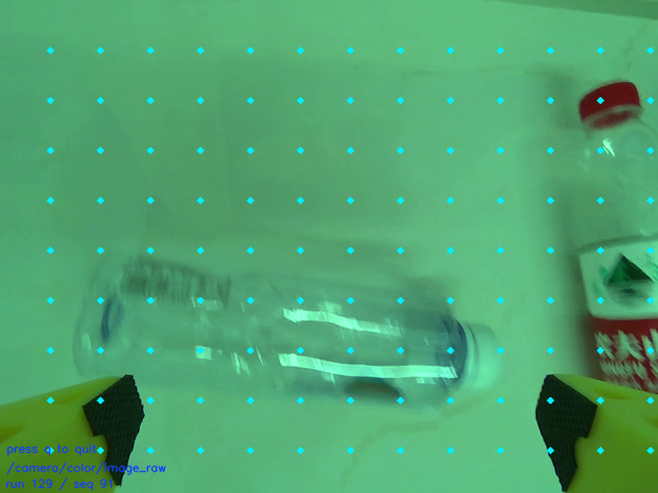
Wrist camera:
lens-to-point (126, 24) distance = 23.6 cm
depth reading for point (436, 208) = 24.6 cm
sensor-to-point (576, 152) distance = 27.4 cm
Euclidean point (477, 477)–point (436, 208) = 15.0 cm
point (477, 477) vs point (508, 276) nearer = point (477, 477)
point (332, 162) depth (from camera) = 24.0 cm
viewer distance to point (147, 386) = 19.2 cm
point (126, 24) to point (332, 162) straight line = 14.7 cm
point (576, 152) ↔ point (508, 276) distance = 10.6 cm
